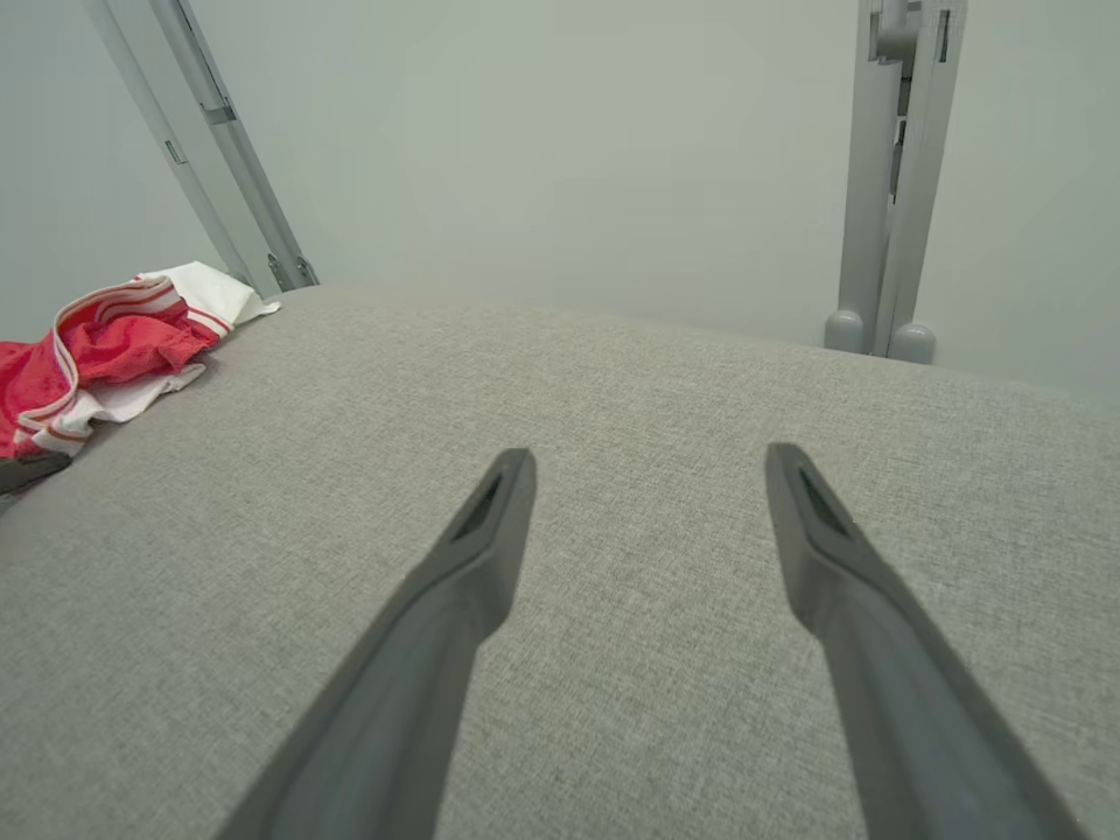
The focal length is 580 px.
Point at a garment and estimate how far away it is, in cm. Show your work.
Pixel: (25, 394)
Edges: (63, 309), (120, 422)
Span in the image = √((120 − 63)² + (422 − 309)²) = 127 px
Actual span ≈ 8.1 cm
Distance from the camera = focal length × actual span ÷ span in the image = 580 × 8.1 ÷ 127 = 37.0 cm
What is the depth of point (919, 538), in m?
0.196
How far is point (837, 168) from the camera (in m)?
0.525
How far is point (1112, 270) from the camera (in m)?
0.449
